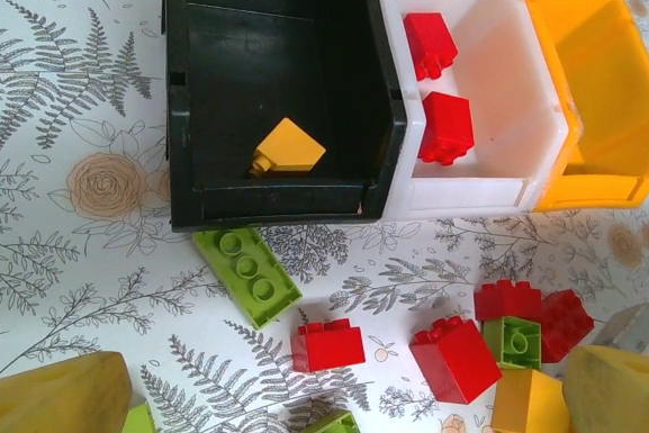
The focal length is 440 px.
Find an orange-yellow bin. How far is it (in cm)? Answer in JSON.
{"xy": [618, 151], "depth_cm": 36.5}
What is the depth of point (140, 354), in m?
0.224
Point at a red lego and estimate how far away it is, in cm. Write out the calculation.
Location: (452, 354)
Edge pixels: (424, 377), (485, 344)
Apparent size = sqrt((485 - 424)^2 + (377 - 344)^2) = 69 px
Real size: about 4.3 cm
Depth = focal length * real size / apparent size = 440 * 4.3 / 69 = 27.4 cm
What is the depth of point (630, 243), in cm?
38.5
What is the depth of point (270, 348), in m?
0.248
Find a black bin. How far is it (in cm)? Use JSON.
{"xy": [272, 23], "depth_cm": 31.9}
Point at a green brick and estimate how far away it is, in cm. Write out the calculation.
Location: (237, 255)
Edge pixels: (224, 283), (269, 249)
Apparent size = sqrt((269 - 224)^2 + (283 - 249)^2) = 56 px
Real size: about 3.3 cm
Depth = focal length * real size / apparent size = 440 * 3.3 / 56 = 25.9 cm
